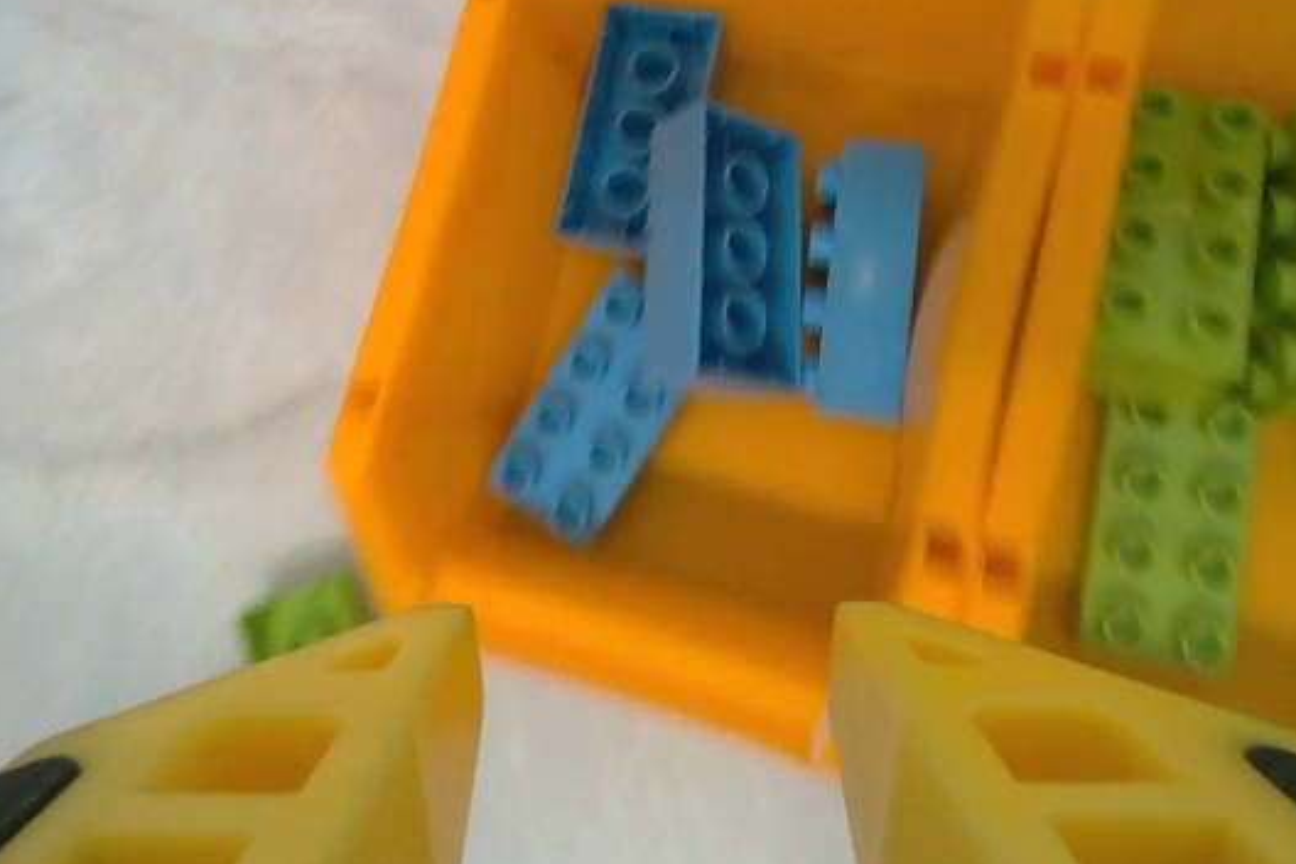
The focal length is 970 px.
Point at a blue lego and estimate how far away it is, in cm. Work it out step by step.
Location: (656, 55)
Edge pixels: (608, 249), (667, 11)
Apparent span = sqrt((667 - 608)^2 + (249 - 11)^2) = 245 px
True span: about 6.3 cm
Distance = focal length * true span / apparent span = 970 * 6.3 / 245 = 24.9 cm
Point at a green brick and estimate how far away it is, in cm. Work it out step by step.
Location: (1174, 472)
Edge pixels: (1094, 521), (1245, 538)
Apparent span = sqrt((1245 - 1094)^2 + (538 - 521)^2) = 152 px
True span: about 3.2 cm
Distance = focal length * true span / apparent span = 970 * 3.2 / 152 = 20.4 cm
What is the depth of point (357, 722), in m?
0.068
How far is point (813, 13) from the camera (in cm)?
22.9
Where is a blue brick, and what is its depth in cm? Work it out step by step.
Location: (568, 465)
Edge pixels: (548, 376), (656, 444)
Apparent span = sqrt((656 - 548)^2 + (444 - 376)^2) = 128 px
True span: about 3.2 cm
Distance = focal length * true span / apparent span = 970 * 3.2 / 128 = 24.2 cm
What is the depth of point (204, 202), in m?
0.297
